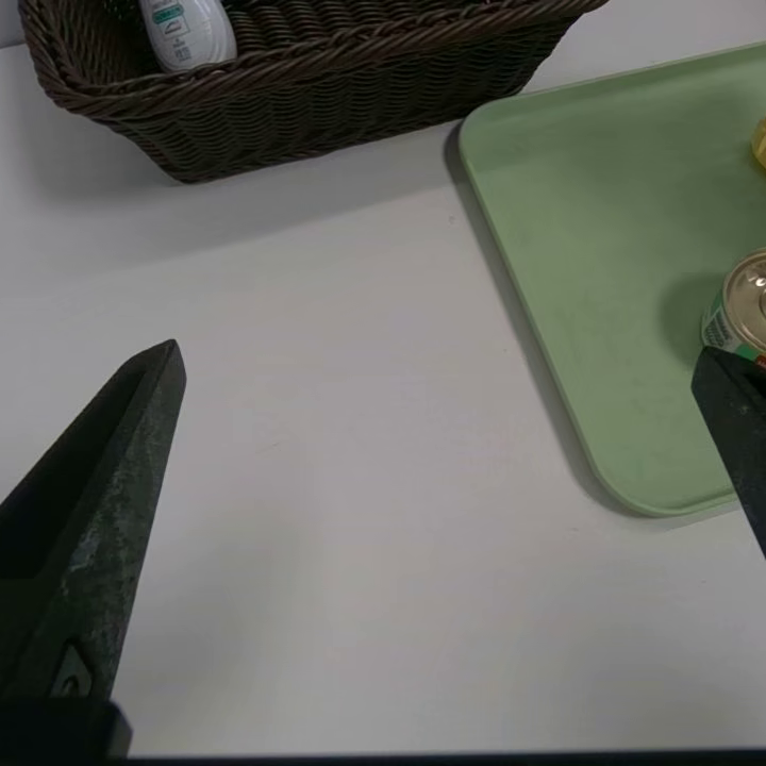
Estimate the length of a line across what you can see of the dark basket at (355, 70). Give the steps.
Real size ≈ 26.1 cm
Edge pixels: (46, 91), (515, 91)
Apparent size = 515 - 46 = 469 px
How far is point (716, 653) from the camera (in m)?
0.297
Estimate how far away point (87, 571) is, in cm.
8.0
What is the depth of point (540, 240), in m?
0.391
